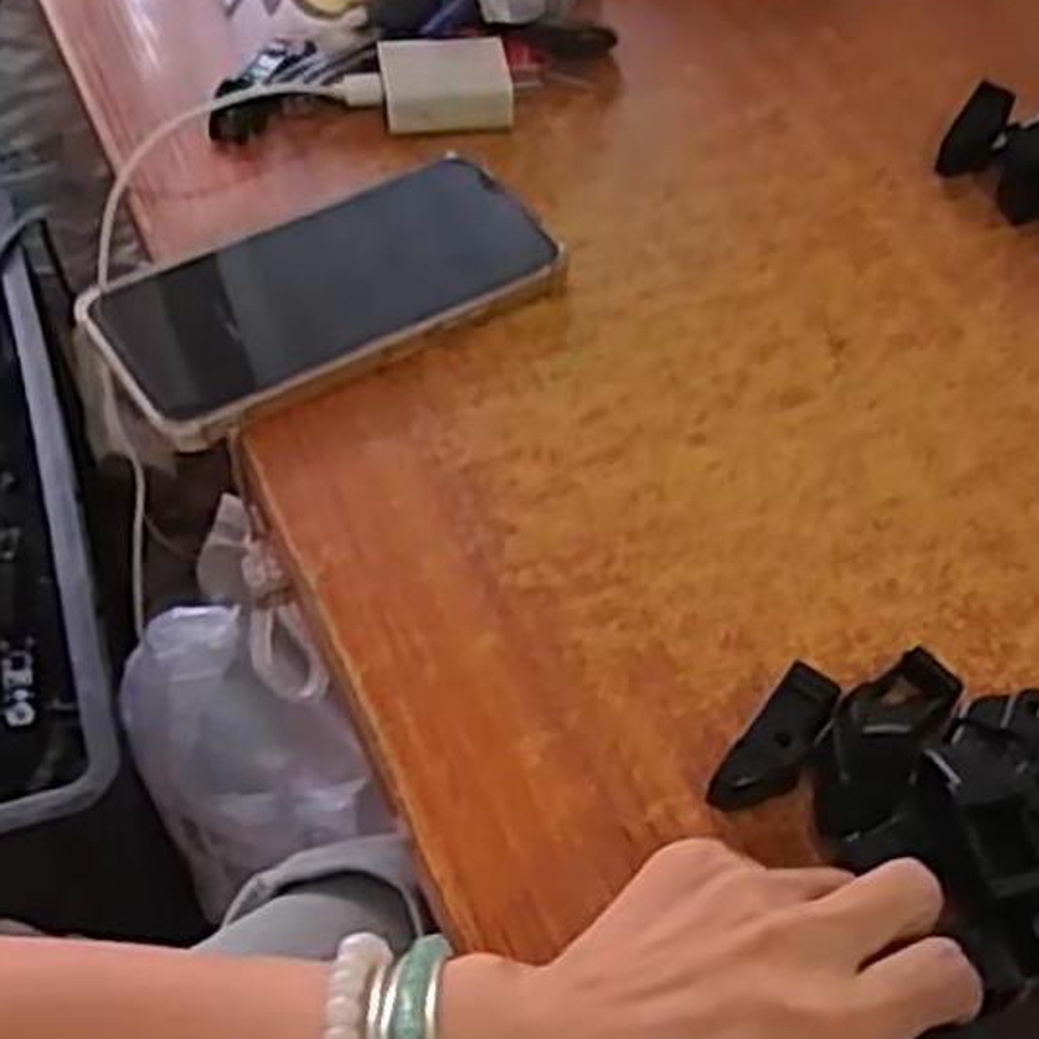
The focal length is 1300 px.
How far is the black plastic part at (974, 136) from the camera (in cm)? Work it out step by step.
Opposite edges: (1004, 87), (948, 179)
True span ≈ 4.7 cm
Apparent span = √((1004 - 948)² + (179 - 87)²) = 108 px
Distance from the camera = focal length · true span / apparent span = 1300 · 4.7 / 108 = 56.6 cm
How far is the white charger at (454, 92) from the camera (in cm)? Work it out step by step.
Opposite edges: (380, 85), (513, 85)
True span ≈ 5.7 cm
Apparent span = 513 - 380 = 133 px
Distance from the camera = focal length · true span / apparent span = 1300 · 5.7 / 133 = 55.7 cm
